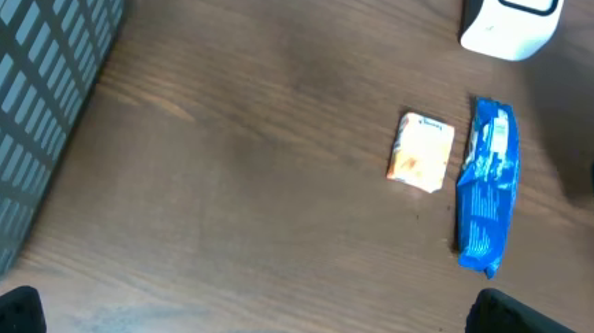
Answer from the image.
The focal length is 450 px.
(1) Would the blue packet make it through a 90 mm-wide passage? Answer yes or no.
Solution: yes
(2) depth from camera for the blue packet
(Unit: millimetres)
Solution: The camera is 473 mm from the blue packet.
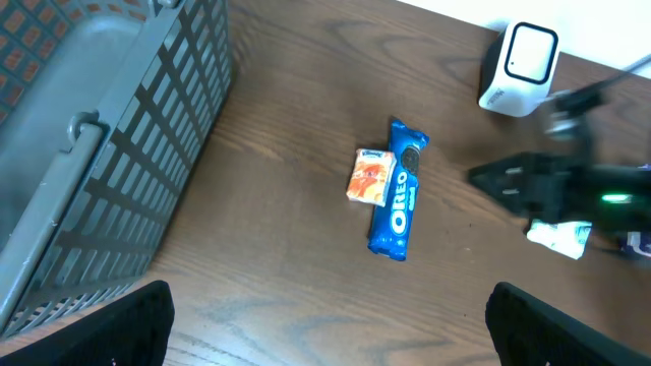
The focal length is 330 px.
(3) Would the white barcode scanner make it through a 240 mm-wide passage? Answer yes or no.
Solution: yes
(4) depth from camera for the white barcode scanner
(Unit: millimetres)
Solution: The camera is 484 mm from the white barcode scanner.
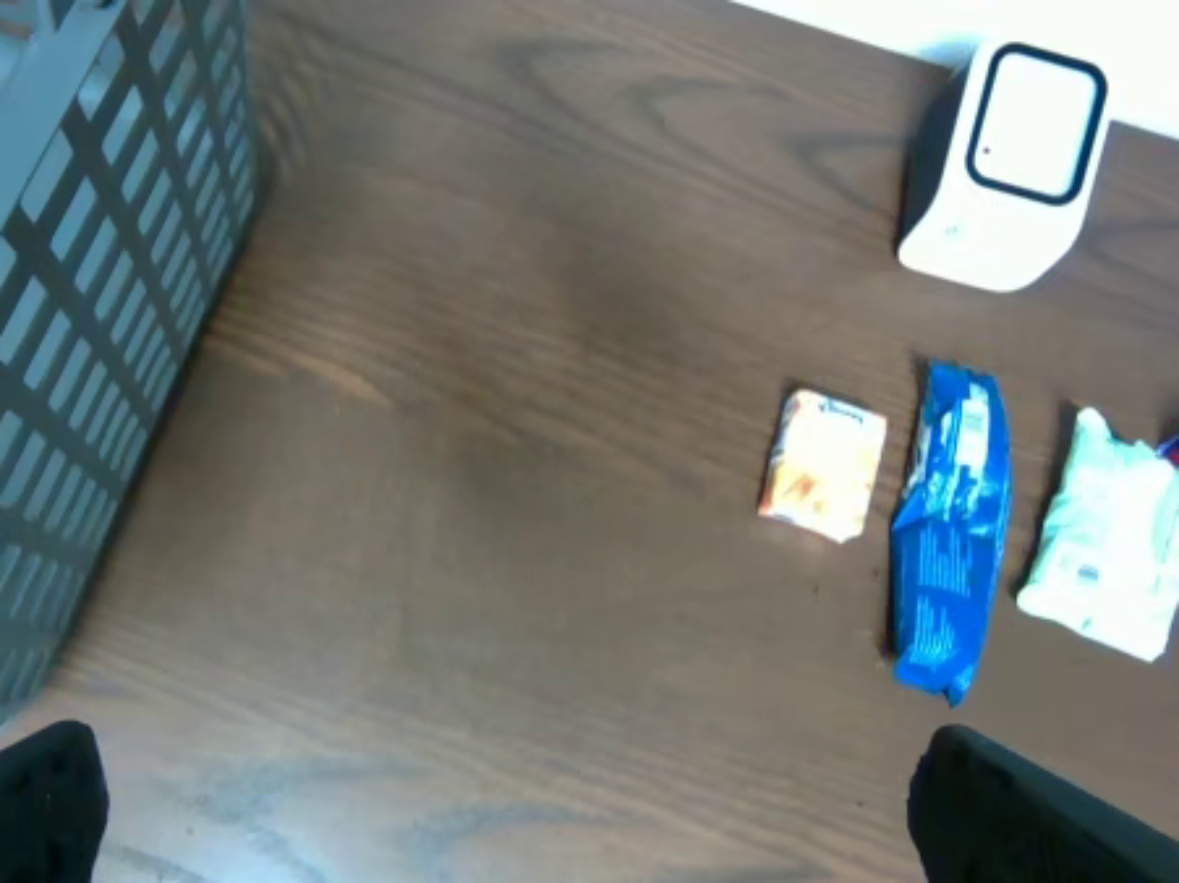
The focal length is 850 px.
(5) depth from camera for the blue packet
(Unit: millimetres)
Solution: The camera is 473 mm from the blue packet.
